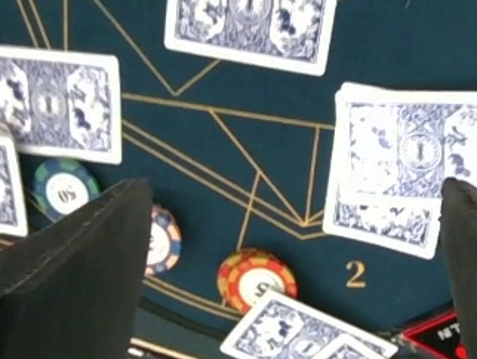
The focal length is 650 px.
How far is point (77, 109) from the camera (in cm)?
37.0
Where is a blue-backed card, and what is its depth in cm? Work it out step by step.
Location: (49, 91)
Edges: (42, 155), (52, 50)
Apparent size = sqrt((52 - 42)^2 + (155 - 50)^2) = 105 px
Physical size ≈ 6.4 cm
Depth = focal length * physical size / apparent size = 650 * 6.4 / 105 = 39.6 cm
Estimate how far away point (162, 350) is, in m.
0.419
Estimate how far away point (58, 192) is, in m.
0.377
